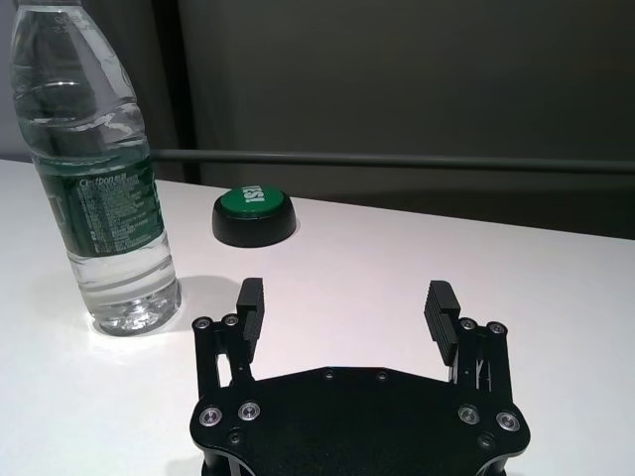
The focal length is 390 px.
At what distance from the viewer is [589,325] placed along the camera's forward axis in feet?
0.941

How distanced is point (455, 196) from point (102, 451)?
888 millimetres

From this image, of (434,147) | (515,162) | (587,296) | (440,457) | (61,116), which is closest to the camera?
(440,457)

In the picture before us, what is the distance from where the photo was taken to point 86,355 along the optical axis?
0.261 m

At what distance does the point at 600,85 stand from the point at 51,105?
37.02 inches

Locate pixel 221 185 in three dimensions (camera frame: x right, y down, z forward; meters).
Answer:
(-0.258, -0.148, 1.030)

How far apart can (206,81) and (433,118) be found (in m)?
0.515

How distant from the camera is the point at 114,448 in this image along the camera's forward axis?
20.4cm

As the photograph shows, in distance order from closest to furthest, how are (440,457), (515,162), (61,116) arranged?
(440,457), (61,116), (515,162)

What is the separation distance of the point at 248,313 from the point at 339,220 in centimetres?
28.4

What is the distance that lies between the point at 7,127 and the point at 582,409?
77.5 cm

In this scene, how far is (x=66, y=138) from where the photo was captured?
0.198 meters

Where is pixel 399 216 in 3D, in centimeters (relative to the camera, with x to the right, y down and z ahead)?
(8.9, -2.9, 43.9)

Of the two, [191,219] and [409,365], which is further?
[191,219]

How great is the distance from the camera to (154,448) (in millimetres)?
204

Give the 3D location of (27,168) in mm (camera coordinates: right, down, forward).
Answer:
(-429, -109, 567)

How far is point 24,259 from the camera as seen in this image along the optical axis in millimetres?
363

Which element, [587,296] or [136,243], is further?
[587,296]

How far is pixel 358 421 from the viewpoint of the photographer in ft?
0.322

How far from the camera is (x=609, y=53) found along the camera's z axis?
746 millimetres

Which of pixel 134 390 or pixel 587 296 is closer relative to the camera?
pixel 134 390

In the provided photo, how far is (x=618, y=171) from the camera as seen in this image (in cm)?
67.1

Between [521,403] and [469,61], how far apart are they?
2.449 feet
